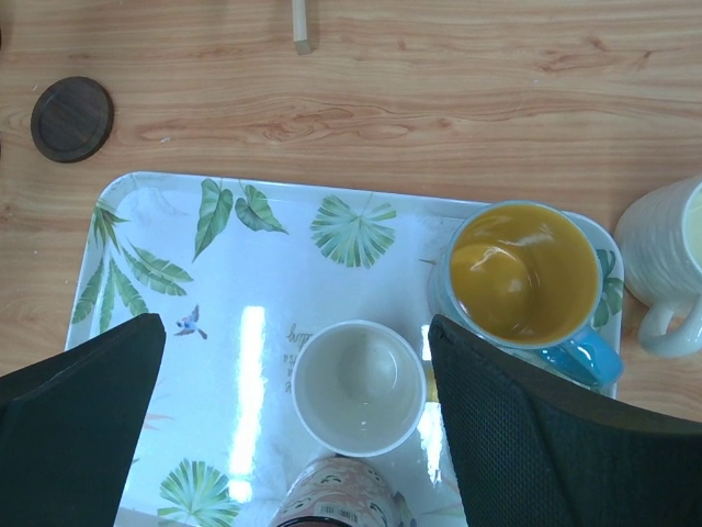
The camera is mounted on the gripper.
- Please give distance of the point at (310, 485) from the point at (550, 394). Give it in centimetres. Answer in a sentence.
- distance from the point at (310, 485) to the point at (550, 394) is roughly 25.7 cm
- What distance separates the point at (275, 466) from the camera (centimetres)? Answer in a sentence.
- The scene depth at the point at (275, 466) is 38.1 cm.
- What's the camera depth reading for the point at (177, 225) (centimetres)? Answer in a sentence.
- From the lens, the point at (177, 225) is about 42.0 cm away.
